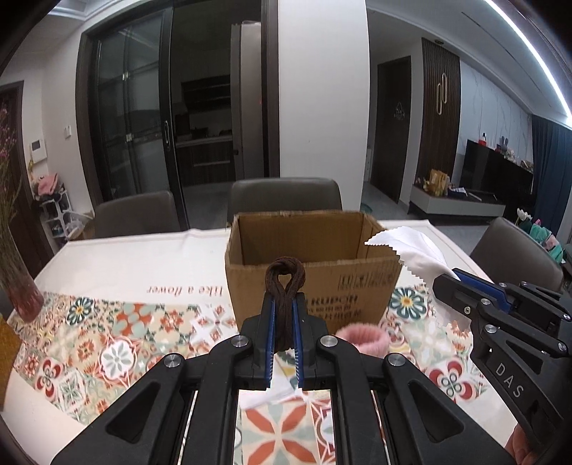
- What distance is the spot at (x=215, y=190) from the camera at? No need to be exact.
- 303 centimetres
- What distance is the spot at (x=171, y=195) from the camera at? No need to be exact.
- 63 centimetres
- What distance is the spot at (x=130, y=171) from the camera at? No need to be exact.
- 130 centimetres
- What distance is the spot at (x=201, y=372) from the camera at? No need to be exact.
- 6 centimetres
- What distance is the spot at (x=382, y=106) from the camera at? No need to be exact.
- 266 centimetres
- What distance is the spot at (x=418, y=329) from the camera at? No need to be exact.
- 31 centimetres
